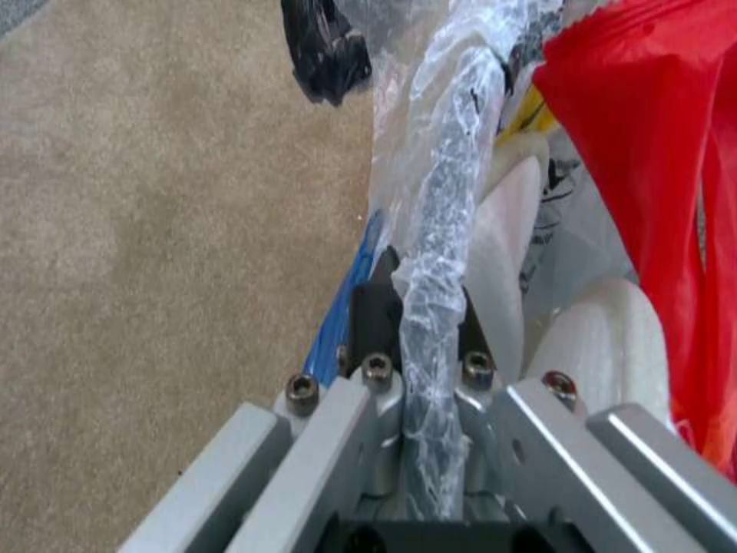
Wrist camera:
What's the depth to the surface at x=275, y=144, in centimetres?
51 centimetres

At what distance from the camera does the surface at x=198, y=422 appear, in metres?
0.35 metres

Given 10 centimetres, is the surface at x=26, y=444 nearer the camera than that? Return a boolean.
false

